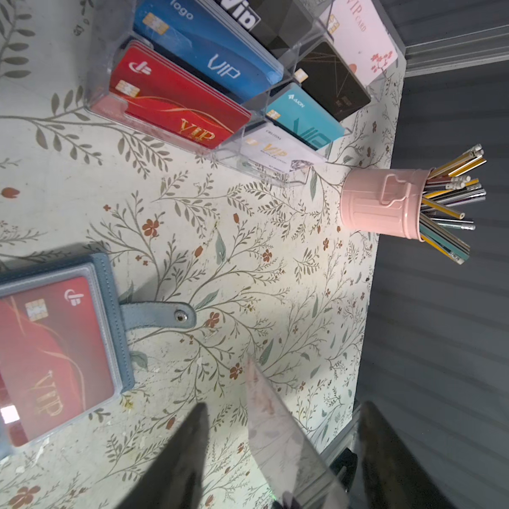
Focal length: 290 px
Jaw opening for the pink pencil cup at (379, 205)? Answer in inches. roughly 4.4in
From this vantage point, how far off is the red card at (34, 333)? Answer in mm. roughly 162mm
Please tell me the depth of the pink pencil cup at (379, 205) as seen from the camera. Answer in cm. roughly 39.6cm
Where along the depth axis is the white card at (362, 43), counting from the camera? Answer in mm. roughly 220mm
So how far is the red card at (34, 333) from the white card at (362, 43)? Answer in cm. roughly 28.7cm
